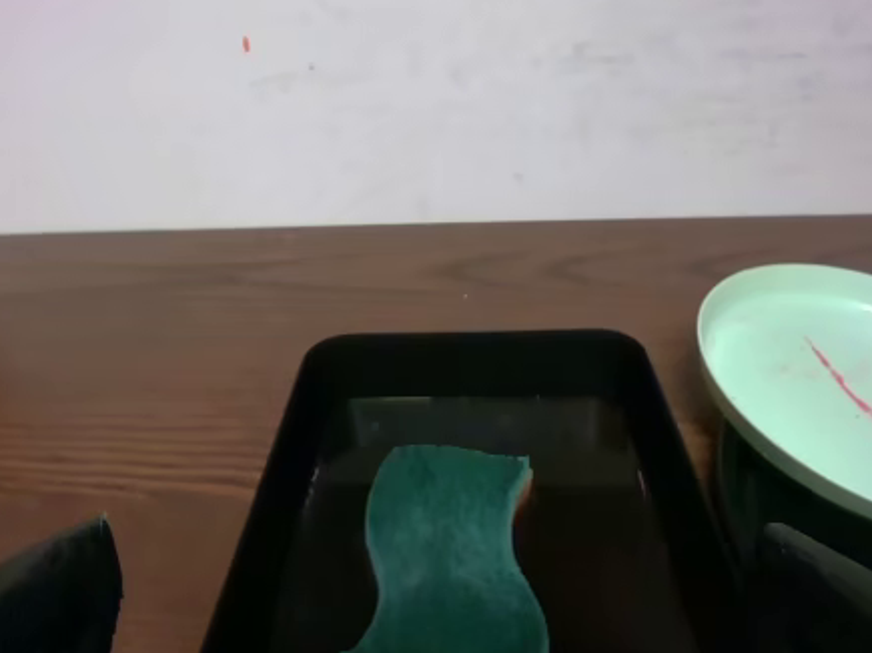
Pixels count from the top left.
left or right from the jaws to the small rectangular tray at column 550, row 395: Right.
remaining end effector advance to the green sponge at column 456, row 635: 87 millimetres.
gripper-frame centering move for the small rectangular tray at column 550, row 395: Right: 69 millimetres / down: 131 millimetres.
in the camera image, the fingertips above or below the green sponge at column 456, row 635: Above.
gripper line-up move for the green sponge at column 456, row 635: Right: 9 millimetres / down: 126 millimetres.
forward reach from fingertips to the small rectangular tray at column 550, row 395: 253 millimetres.
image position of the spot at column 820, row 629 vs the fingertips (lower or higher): Lower.
